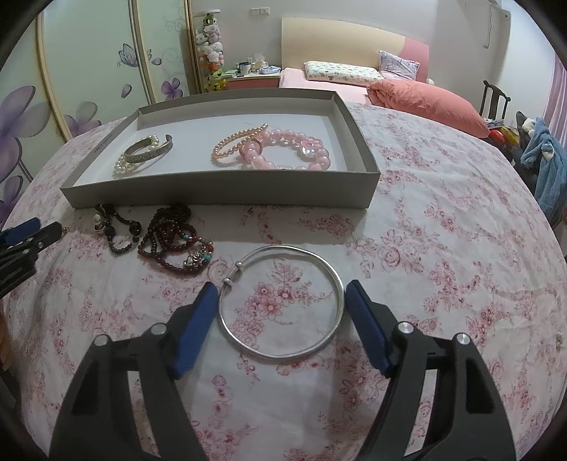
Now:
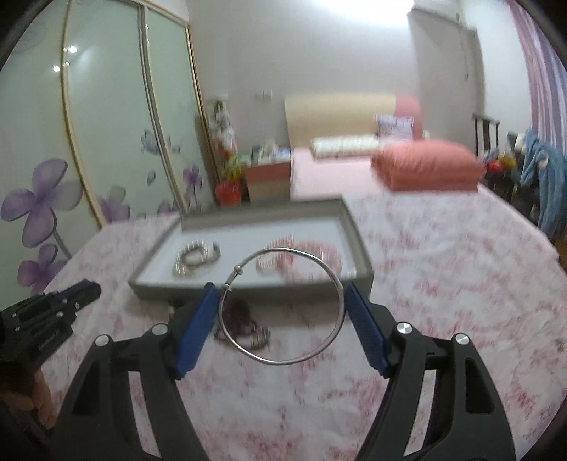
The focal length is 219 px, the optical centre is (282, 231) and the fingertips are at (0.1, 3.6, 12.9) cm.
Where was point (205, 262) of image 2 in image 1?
[152, 154]
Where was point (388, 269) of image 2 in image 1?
[392, 181]
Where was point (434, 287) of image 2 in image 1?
[450, 219]
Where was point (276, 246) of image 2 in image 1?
[244, 134]
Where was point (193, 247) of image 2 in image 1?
[142, 141]
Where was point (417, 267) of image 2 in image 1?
[428, 188]
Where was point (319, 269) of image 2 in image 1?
[299, 162]
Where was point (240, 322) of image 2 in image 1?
[173, 231]
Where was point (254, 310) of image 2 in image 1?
[196, 213]
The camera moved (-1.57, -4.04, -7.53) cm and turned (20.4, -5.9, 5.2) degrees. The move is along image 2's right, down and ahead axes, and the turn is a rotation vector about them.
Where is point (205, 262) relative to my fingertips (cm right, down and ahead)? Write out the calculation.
Match in image 1: (152, 154)
Lens distortion: too large to triangulate
Estimated depth: about 30.6 cm
Right of the camera: about -11.4 cm
Down from the camera: about 4.5 cm
From the fingertips = (right, down, depth) - fingertips = (-11.4, 4.5, 30.6) - (0.1, 3.6, 12.9) = (-11.5, 0.9, 17.7) cm
Between the fingers? no
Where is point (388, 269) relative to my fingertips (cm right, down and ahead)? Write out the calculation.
Match in image 1: (392, 181)
Lens distortion: too large to triangulate
Estimated depth: about 25.3 cm
Right of the camera: about 13.6 cm
Down from the camera: about 4.9 cm
From the fingertips = (right, down, depth) - fingertips = (13.6, 4.9, 25.3) - (0.1, 3.6, 12.9) = (13.5, 1.3, 12.4) cm
Between the fingers? no
